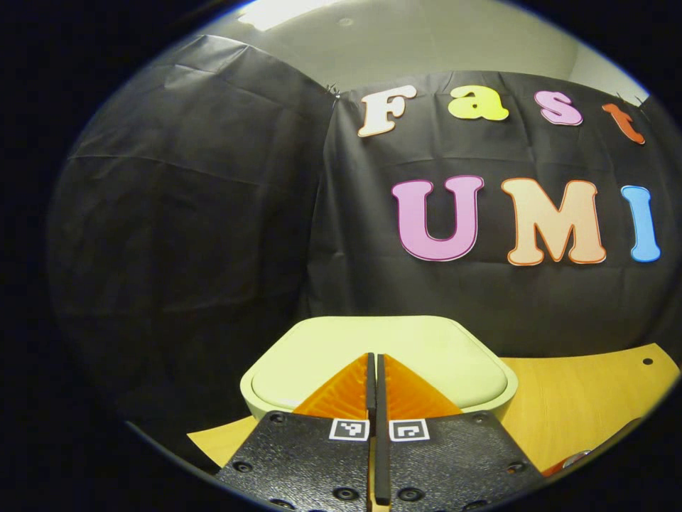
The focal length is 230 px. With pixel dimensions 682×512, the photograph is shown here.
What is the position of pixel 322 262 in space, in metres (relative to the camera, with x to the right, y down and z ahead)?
(-0.071, 0.030, 0.867)

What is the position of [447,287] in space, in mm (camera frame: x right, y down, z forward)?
(316, 109, 613)

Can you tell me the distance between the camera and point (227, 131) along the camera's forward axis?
495 millimetres

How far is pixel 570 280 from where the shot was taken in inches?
14.61

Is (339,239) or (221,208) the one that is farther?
(339,239)

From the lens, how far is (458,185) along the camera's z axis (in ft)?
1.896

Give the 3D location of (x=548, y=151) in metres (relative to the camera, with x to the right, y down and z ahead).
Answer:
(0.614, -0.379, 0.388)

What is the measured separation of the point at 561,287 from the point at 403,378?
633 millimetres

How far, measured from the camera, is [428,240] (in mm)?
645

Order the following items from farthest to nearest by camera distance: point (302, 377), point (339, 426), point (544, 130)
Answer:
point (544, 130), point (302, 377), point (339, 426)

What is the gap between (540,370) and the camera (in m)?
0.340

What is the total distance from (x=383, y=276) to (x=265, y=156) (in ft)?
1.976

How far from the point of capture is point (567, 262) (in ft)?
1.234

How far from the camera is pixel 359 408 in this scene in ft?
0.268

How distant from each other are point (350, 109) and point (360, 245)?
0.733 meters

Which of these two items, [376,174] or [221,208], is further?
[376,174]

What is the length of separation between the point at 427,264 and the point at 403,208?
0.715 feet

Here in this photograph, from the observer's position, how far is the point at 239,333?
0.586 m

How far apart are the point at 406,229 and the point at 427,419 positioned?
67.3cm

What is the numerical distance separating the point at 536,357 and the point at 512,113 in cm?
94.5

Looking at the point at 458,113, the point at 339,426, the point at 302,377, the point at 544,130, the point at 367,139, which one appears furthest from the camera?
the point at 367,139

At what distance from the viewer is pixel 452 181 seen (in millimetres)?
590

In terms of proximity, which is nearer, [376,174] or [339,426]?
[339,426]
